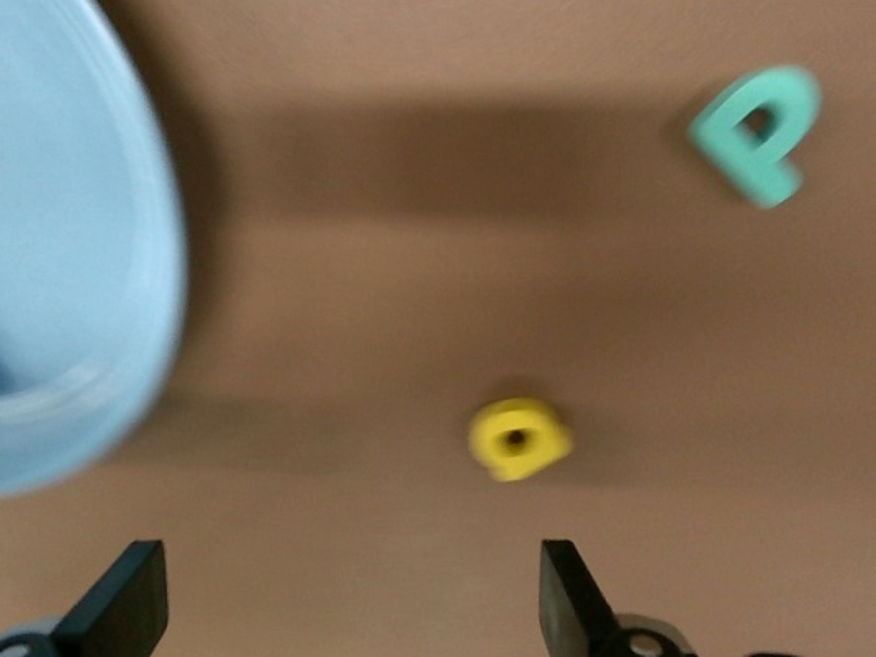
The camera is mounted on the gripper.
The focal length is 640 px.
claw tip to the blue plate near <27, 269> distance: 5.0 in
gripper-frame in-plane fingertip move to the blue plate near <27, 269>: left by 3.9 in; up by 2.9 in
